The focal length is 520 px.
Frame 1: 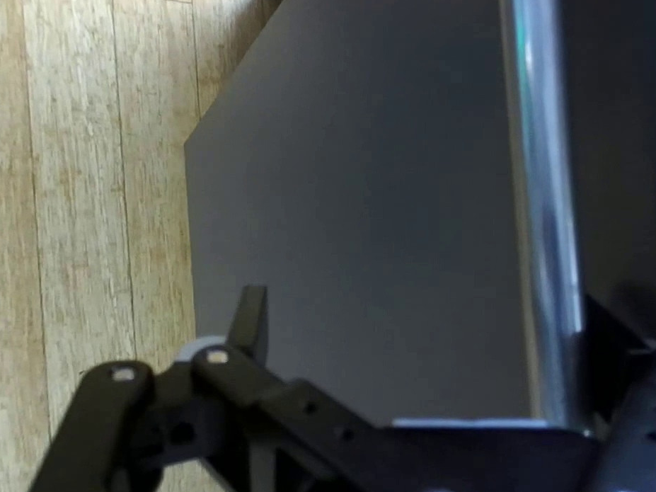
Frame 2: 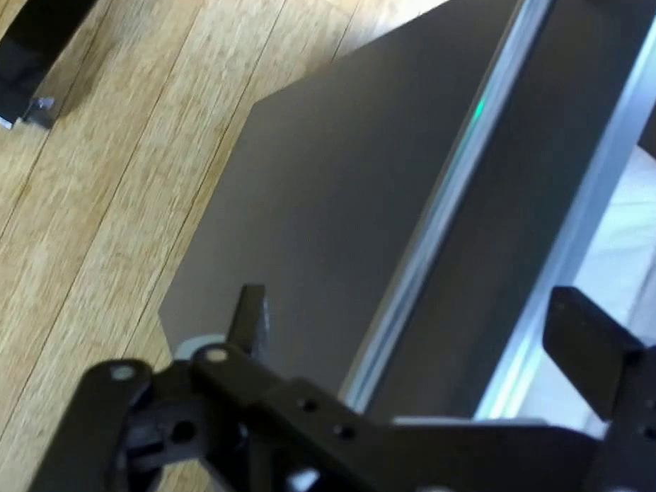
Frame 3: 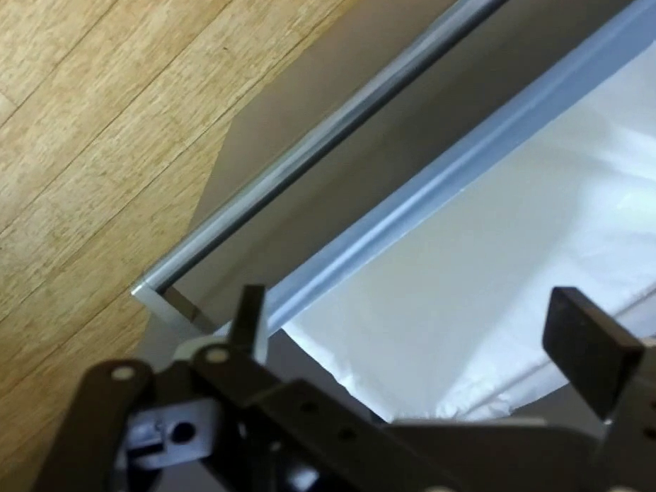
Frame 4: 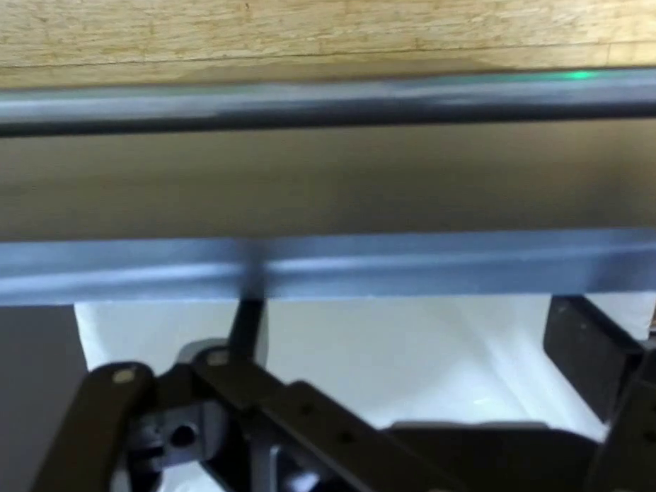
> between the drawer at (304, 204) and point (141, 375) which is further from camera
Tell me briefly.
Farther: the drawer at (304, 204)
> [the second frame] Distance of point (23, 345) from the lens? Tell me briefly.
89.4cm.
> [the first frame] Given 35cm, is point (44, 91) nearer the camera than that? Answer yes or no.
no
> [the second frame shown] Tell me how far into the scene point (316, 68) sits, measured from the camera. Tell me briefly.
104.8cm or so.
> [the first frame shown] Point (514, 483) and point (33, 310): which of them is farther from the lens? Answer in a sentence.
Point (33, 310) is farther.
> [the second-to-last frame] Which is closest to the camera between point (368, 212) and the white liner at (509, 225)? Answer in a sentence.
That would be point (368, 212).
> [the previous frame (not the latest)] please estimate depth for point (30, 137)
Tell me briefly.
About 100.3cm from the camera.
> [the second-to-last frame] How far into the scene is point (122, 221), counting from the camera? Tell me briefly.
Depth: 109.3cm.
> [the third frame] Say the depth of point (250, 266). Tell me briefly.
Close to 25.4cm.
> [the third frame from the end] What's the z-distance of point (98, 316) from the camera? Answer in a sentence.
I'd say 93.8cm.
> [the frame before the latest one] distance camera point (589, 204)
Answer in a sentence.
The depth is 45.6cm.
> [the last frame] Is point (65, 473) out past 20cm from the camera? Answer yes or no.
no
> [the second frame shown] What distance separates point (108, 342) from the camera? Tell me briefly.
Roughly 95.0cm.
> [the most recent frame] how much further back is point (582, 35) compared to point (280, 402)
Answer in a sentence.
Depth difference is 81.8cm.
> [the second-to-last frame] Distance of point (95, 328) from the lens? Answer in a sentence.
It's 119.2cm away.
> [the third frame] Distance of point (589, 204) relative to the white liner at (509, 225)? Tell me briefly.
Somewhere around 7.0cm.
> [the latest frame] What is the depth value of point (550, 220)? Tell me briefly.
Depth: 13.9cm.
